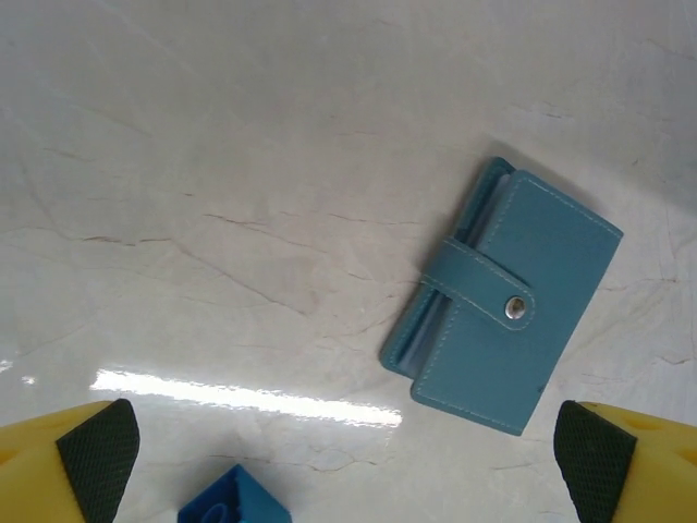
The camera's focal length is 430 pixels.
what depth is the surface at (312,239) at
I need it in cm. approx. 17 cm
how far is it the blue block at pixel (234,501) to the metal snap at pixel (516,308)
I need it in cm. approx. 14 cm
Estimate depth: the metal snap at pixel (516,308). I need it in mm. approx. 177 mm
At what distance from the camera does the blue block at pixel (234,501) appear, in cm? approx. 17 cm
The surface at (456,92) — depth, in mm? approx. 177 mm
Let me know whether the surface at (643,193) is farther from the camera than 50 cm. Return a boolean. false
